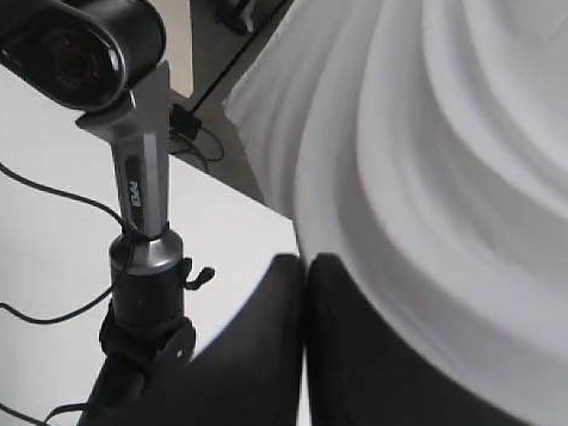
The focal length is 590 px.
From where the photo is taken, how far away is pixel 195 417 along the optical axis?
62mm

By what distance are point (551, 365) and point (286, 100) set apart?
1.309 meters

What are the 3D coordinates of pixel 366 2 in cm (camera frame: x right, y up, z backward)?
(27.3, 69.2, -188.7)

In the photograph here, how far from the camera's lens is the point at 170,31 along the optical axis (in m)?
1.588

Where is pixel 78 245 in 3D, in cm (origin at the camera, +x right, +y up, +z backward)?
(-28.3, -4.3, -82.7)

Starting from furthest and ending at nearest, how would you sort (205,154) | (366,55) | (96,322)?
1. (205,154)
2. (366,55)
3. (96,322)

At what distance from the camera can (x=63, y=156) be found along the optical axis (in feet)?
3.047

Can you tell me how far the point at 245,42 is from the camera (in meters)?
3.878

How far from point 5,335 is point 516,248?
3.479 feet

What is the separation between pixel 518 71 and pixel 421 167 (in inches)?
13.77

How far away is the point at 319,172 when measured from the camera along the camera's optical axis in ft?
6.256

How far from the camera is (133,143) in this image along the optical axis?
42.1 cm

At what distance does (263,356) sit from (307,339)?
1.15 inches

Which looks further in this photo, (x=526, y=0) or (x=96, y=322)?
(x=526, y=0)

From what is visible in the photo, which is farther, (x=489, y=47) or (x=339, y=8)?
(x=339, y=8)

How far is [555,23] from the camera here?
137.0 cm

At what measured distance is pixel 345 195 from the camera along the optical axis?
178.1 centimetres

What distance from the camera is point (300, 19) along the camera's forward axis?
2.176m

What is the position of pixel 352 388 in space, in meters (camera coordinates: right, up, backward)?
(0.008, -0.020, -0.070)

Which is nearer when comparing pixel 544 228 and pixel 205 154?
pixel 544 228

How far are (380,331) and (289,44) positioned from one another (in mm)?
2219

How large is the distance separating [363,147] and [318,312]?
1.681 meters

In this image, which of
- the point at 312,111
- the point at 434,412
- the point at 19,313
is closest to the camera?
the point at 434,412
